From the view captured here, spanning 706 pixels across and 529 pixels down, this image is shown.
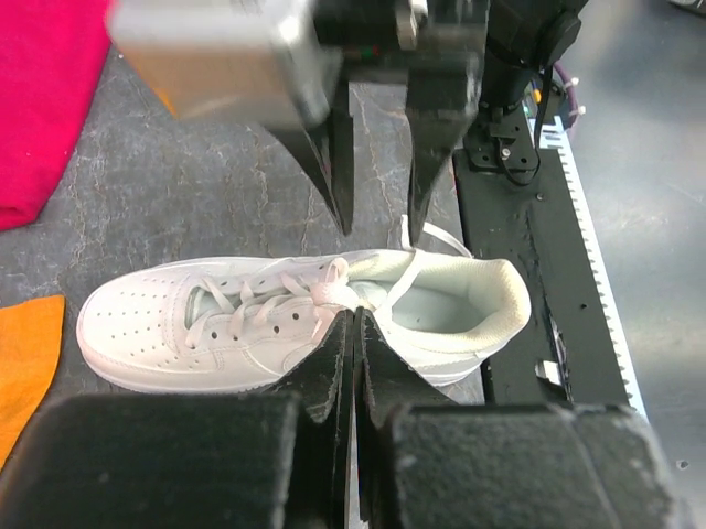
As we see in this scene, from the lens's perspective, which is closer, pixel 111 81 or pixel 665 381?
pixel 665 381

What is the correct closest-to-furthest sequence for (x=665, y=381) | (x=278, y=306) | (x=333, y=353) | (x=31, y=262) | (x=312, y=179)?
(x=333, y=353) → (x=312, y=179) → (x=278, y=306) → (x=31, y=262) → (x=665, y=381)

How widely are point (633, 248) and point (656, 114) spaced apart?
19.5 centimetres

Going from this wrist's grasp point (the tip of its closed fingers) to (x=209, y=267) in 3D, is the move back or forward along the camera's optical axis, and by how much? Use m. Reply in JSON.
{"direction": "forward", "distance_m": 0.139}

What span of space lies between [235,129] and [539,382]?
1.133 ft

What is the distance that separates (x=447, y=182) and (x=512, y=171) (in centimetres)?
6.6

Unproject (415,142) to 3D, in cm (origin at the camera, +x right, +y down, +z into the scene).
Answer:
(2.1, -4.7, 16.5)

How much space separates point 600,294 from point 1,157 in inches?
20.03

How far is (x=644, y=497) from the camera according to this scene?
2.9cm

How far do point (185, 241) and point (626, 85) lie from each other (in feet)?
1.702

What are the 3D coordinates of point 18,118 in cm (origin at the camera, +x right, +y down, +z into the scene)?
(-28.4, -12.3, 35.5)

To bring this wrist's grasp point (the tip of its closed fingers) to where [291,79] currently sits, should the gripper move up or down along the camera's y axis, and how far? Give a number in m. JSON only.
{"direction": "up", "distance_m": 0.055}

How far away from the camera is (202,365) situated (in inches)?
10.23

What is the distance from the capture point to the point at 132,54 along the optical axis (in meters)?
0.082

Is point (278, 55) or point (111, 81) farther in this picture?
point (111, 81)

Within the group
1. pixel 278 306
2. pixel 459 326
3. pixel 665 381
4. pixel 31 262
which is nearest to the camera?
pixel 278 306

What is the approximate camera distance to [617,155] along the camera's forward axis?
1.494ft

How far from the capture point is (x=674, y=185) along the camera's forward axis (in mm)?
449

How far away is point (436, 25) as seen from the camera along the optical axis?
0.127 meters

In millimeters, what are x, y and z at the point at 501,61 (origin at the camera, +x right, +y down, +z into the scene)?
(129, -186, 390)

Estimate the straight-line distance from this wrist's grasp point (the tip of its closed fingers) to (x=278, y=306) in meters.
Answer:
0.101

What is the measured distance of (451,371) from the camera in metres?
0.278

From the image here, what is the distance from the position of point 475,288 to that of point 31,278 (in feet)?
1.059

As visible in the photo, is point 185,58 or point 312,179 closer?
point 185,58

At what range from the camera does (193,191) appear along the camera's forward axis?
0.369 m

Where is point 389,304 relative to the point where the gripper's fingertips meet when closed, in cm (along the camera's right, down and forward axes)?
(1.8, 0.2, 8.1)

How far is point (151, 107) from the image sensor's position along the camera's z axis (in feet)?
1.309
